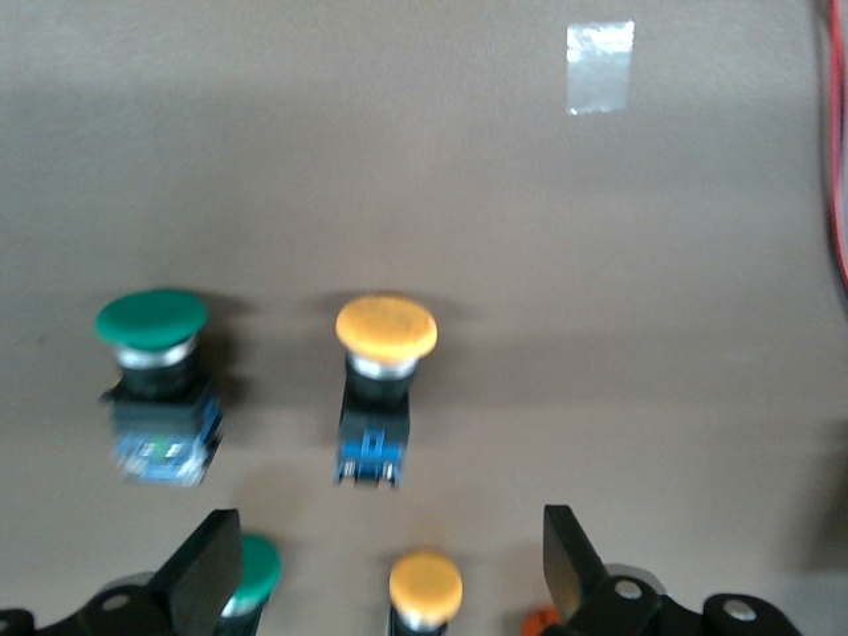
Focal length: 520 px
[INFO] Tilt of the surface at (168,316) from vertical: 14 deg
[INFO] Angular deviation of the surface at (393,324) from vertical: 16 deg
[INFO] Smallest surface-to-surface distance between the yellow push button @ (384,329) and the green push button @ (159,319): 5 centimetres
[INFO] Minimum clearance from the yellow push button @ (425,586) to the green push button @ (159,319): 16 centimetres
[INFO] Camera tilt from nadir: 24 deg
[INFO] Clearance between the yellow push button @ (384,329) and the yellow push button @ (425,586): 14 centimetres
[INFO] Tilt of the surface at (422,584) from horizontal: 83 deg
